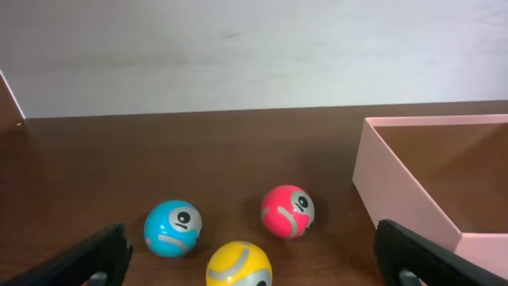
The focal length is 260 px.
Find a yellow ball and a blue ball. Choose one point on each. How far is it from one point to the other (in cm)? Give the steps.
Yellow ball: pixel (239, 267), depth: about 20.8 cm
Blue ball: pixel (173, 223), depth: about 25.1 cm
Gap in the image plane: about 7.0 cm
Depth gap = 25.1 - 20.8 = 4.3 cm
Total distance = sqrt(gap in the image plane^2 + depth gap^2) = sqrt(7.0^2 + 4.3^2) = 8.2 cm
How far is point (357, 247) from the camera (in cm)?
28.7
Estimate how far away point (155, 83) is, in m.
0.588
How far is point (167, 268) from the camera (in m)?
0.271
